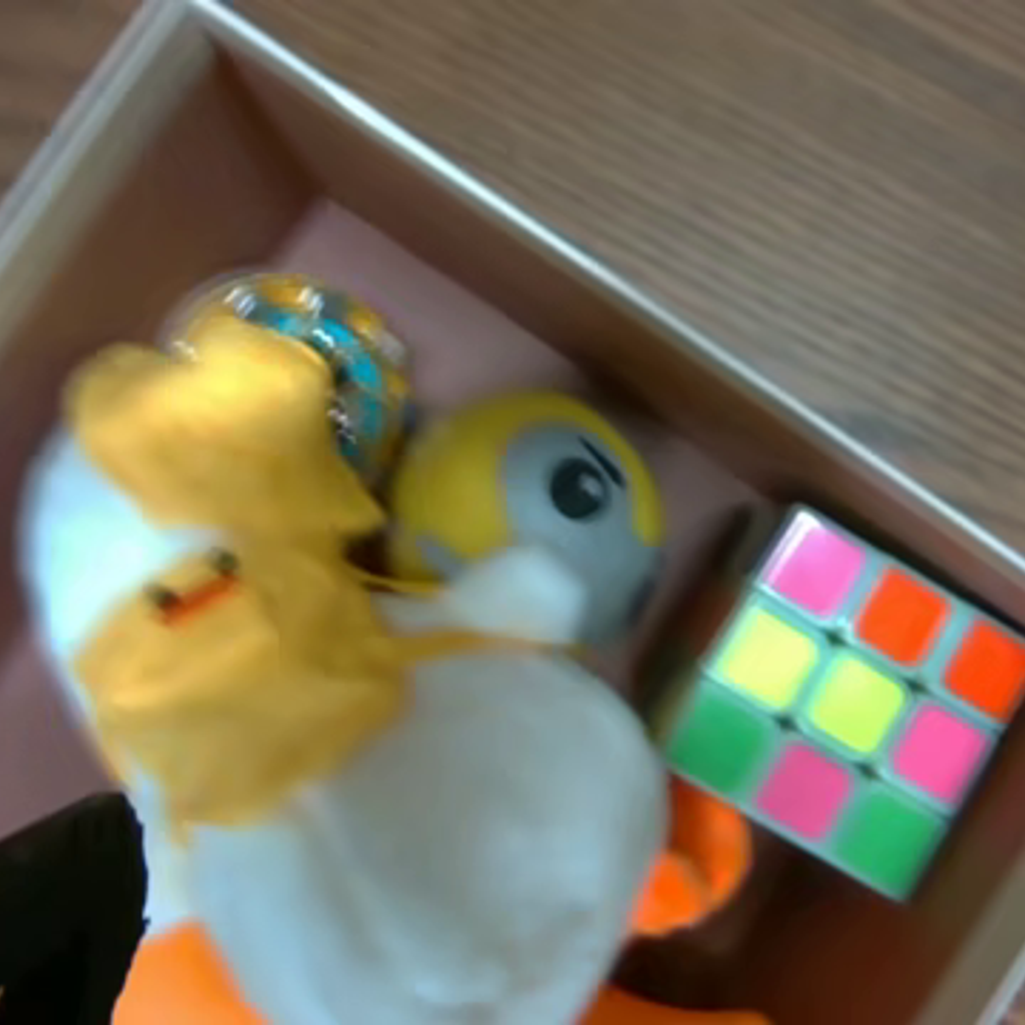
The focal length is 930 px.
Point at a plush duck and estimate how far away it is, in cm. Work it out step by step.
Location: (391, 778)
Endpoints: (92, 739), (576, 634)
Apparent size = sqrt((576 - 92)^2 + (739 - 634)^2) = 495 px
Actual size: about 7.8 cm
Distance = focal length * actual size / apparent size = 930 * 7.8 / 495 = 14.7 cm
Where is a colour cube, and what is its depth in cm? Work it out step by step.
Location: (841, 701)
Endpoints: (711, 621), (975, 778)
Apparent size = sqrt((975 - 711)^2 + (778 - 621)^2) = 307 px
Actual size: about 5.8 cm
Distance = focal length * actual size / apparent size = 930 * 5.8 / 307 = 17.6 cm
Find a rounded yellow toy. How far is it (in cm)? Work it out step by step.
Location: (519, 471)
Endpoints: (406, 458), (658, 547)
Apparent size = sqrt((658 - 406)^2 + (547 - 458)^2) = 267 px
Actual size: about 5.3 cm
Distance = focal length * actual size / apparent size = 930 * 5.3 / 267 = 18.5 cm
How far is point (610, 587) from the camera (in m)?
0.18
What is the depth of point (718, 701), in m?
0.17
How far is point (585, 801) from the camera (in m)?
0.14
